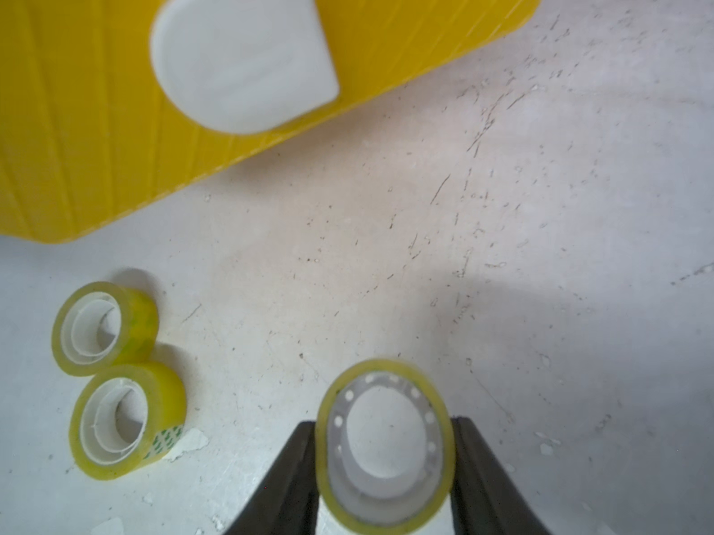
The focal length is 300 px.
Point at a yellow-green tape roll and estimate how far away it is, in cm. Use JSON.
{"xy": [106, 324], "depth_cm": 17.9}
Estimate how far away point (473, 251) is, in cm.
16.3
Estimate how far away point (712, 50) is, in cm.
17.5
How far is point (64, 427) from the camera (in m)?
0.167
